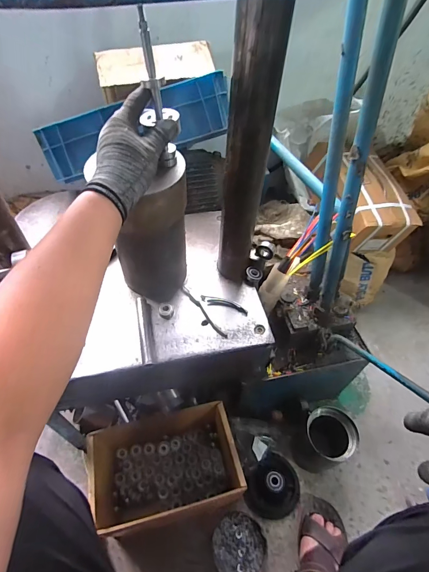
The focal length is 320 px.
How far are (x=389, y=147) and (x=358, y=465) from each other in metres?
1.166

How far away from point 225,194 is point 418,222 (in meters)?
0.782

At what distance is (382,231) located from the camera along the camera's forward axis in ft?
3.232

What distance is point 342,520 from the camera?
80.7 centimetres

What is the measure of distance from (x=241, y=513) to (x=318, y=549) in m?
0.182

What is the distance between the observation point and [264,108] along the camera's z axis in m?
0.423

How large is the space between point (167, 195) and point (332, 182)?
1.014ft

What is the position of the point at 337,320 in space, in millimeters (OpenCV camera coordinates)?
(275, 77, 735)

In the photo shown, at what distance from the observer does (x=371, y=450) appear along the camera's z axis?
922mm

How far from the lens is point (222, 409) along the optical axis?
76.1 cm

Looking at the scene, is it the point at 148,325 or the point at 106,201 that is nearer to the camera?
the point at 106,201

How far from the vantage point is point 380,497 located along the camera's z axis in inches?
33.36

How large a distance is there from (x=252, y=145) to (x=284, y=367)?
0.504 m

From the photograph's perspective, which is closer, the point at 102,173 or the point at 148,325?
the point at 102,173

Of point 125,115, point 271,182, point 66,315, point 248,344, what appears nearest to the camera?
point 66,315

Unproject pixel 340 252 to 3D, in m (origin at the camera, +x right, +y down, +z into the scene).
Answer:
(0.231, -0.062, 0.605)

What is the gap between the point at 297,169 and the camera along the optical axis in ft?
2.429

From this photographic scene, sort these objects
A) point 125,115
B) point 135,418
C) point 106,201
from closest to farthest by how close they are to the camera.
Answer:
point 106,201 < point 125,115 < point 135,418

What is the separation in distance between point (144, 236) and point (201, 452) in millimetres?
620

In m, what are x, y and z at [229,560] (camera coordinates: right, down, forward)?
(0.032, 0.628, 0.741)

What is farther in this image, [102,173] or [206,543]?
[206,543]

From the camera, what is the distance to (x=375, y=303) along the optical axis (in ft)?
4.007

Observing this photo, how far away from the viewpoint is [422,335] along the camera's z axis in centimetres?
116.5
